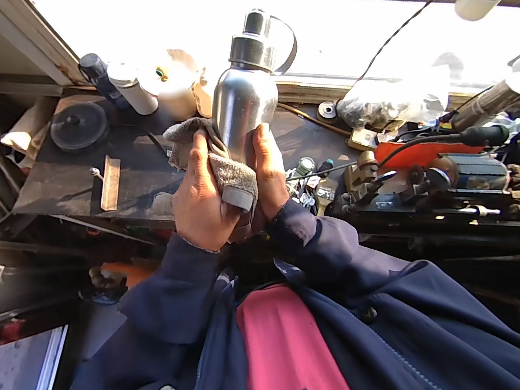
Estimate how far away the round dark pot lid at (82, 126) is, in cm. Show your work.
Edges: (49, 127), (108, 126)
Physical size ~ 15.6 cm
Size in the image = sqrt((108 - 49)**2 + (127 - 126)**2) = 59 px
Focal length ~ 230 px
Distance = focal length * physical size / size in the image = 230 * 15.6 / 59 = 60.8 cm
